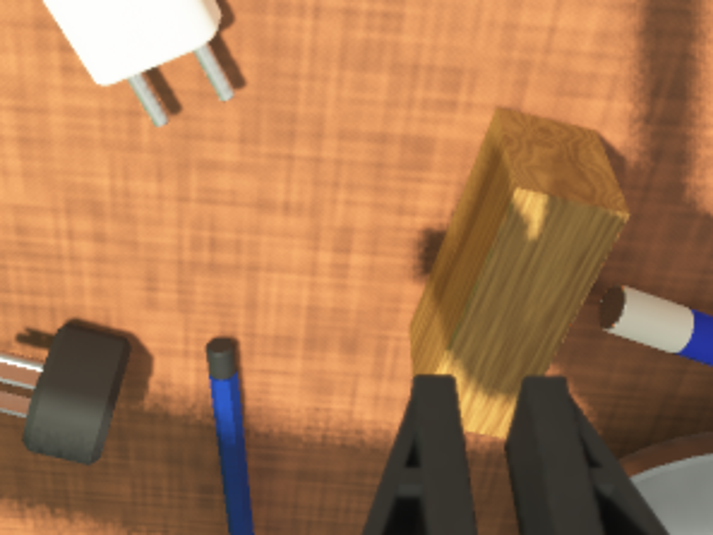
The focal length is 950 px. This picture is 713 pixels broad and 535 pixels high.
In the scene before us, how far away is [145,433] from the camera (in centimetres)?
32.8

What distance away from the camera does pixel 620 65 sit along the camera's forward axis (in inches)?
9.59

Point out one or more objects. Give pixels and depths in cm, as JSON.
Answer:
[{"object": "pencil", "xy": [231, 445], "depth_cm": 31.9}, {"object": "battery", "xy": [685, 332], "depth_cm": 28.1}, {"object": "block", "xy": [517, 262], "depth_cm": 23.1}, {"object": "plug", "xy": [63, 392], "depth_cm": 27.1}, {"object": "charger", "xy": [133, 1], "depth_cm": 21.1}]

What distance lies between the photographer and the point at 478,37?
0.239m

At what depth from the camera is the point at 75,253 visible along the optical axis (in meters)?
0.281

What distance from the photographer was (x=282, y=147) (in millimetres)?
258
